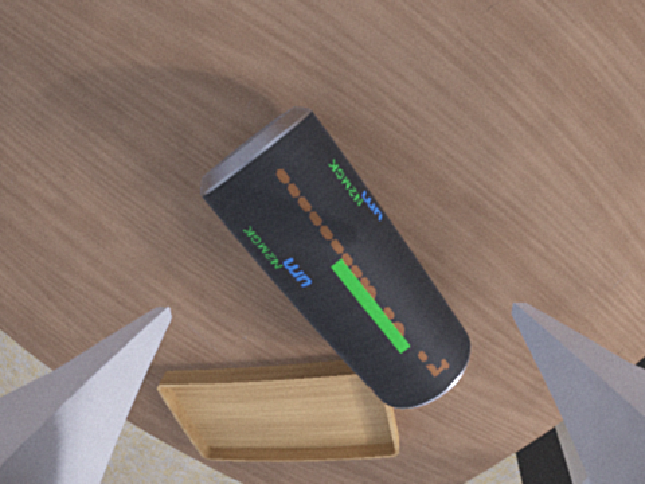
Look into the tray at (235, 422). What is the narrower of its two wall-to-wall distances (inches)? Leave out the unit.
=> 3.1
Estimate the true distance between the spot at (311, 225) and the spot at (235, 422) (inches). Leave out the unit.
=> 7.6
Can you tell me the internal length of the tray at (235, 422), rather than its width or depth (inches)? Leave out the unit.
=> 5.5
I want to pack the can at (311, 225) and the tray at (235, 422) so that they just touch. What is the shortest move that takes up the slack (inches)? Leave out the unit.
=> 0.3
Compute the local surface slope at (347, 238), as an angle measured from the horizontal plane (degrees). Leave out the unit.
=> 37
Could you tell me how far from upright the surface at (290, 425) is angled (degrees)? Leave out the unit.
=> 90
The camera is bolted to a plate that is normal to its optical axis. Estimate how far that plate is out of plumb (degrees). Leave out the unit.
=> 61
